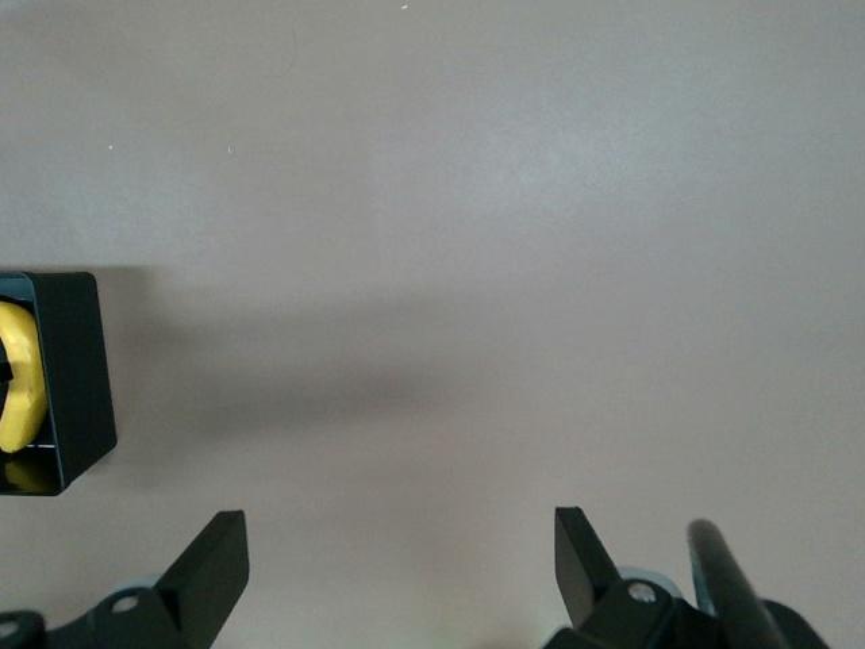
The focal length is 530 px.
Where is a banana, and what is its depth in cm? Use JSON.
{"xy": [25, 406], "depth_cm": 56.9}
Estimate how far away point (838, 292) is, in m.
0.56
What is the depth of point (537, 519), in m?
0.63
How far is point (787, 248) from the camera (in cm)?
55.2
